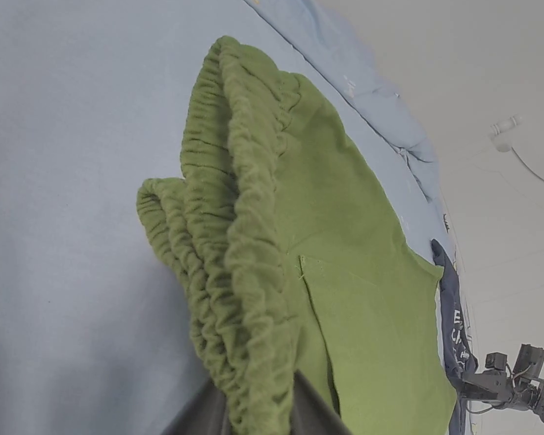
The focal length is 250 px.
Compare the depth of the point at (x=185, y=379) and the point at (x=82, y=342); which is closer to the camera?
=> point at (x=82, y=342)
Is the point at (x=151, y=99) nearer to the camera than the point at (x=41, y=201), or the other way round?
=> point at (x=41, y=201)
What distance is the point at (x=382, y=155) from the camera at in centimetres? Digits only.
=> 52.7
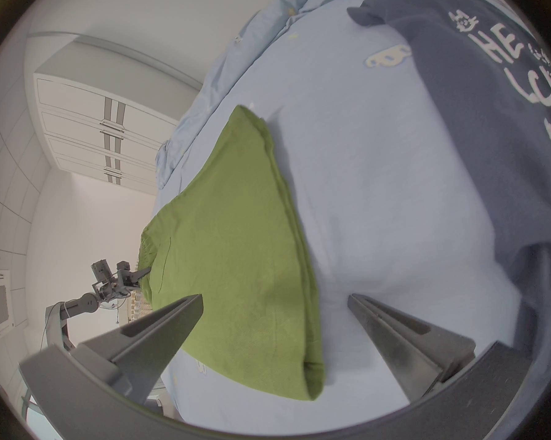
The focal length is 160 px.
Compare the depth of the point at (x=303, y=177) and the point at (x=317, y=273); which is closer to the camera?
=> point at (x=317, y=273)
Is the point at (x=220, y=226) nearer to the camera than the point at (x=329, y=287), or the other way round?
=> point at (x=329, y=287)
What distance is the point at (x=349, y=343) from the camera at in centimetres? Digits only.
=> 7.0
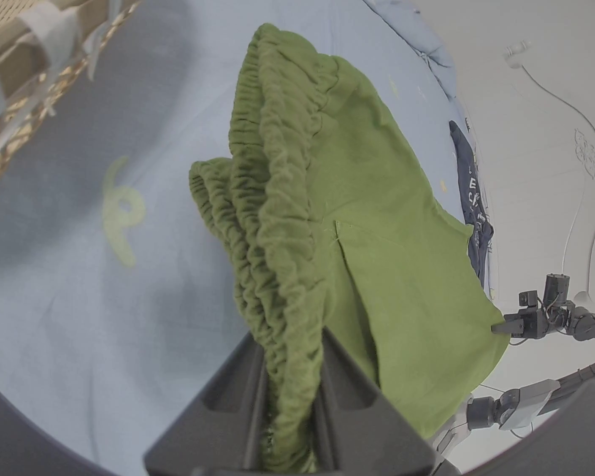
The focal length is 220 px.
Compare the depth of the point at (x=147, y=81) and the point at (x=443, y=155); which is closer to the camera?
=> point at (x=147, y=81)
Is the point at (x=372, y=55) nearer to the camera than the point at (x=112, y=237), or the other way round?
=> point at (x=112, y=237)
What distance is the point at (x=139, y=161) from the camera at in centimetres? Digits only.
=> 9.6
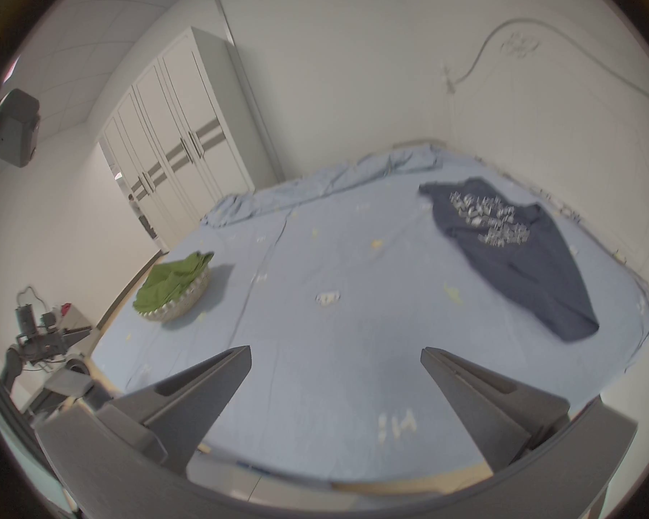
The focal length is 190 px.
Compare the depth of the point at (x=279, y=332) and the point at (x=358, y=149); which is closer to the camera?
=> point at (x=279, y=332)
Is the point at (x=316, y=242) nearer to the camera than the point at (x=321, y=111), or the other way round?
=> point at (x=316, y=242)
What distance is the point at (x=410, y=209) from the camera at in centimetres? Digits only.
=> 54.4
